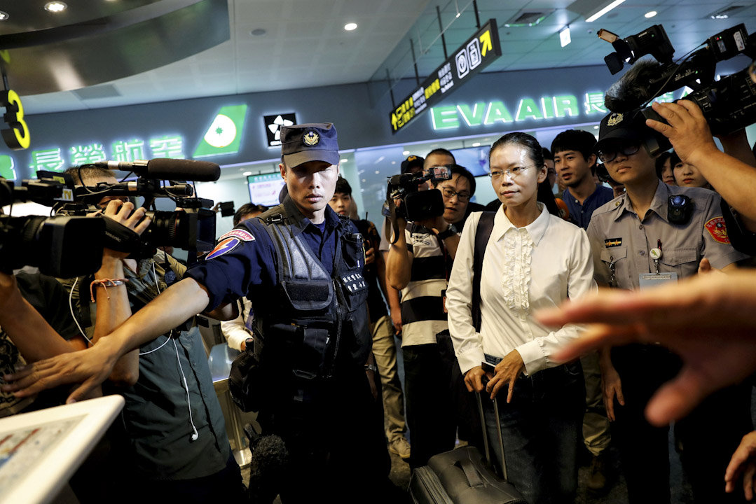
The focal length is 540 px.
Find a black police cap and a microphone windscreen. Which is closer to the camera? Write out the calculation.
Black police cap: pixel (309, 143), depth: about 161.8 cm
Microphone windscreen: pixel (182, 170), depth: about 133.4 cm
Comparison: 133.4 < 161.8
Closer: microphone windscreen
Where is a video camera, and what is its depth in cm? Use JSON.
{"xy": [152, 189], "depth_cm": 132.3}
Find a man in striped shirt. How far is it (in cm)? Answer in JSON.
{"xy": [427, 313], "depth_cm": 223.3}
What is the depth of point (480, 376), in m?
1.658
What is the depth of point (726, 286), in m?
0.599
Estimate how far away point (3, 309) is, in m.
1.092
